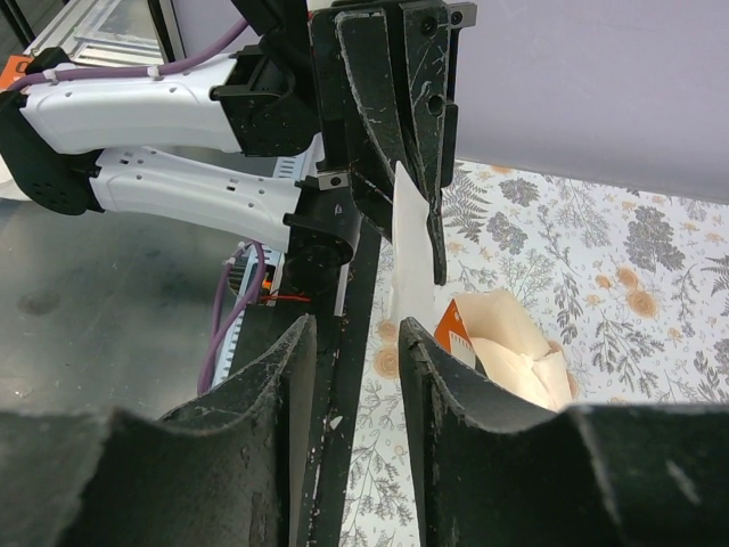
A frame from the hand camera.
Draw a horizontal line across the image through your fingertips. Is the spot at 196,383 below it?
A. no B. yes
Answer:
B.
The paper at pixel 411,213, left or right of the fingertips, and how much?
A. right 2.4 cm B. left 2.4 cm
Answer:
A.
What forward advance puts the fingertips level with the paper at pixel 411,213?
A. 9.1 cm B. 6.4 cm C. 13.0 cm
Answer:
B.
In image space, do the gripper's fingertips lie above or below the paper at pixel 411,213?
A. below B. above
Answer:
A.
